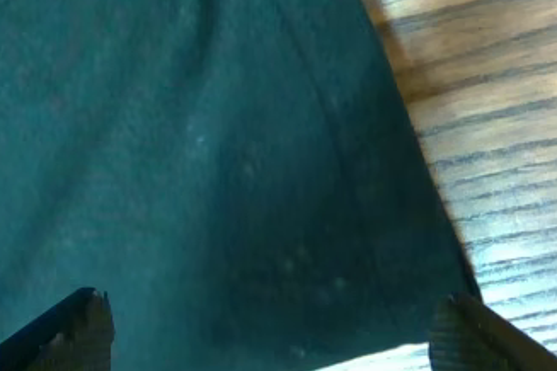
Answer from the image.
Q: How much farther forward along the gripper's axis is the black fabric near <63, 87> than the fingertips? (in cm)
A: 6.6 centimetres
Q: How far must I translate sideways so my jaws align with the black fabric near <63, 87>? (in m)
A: left 0.056 metres
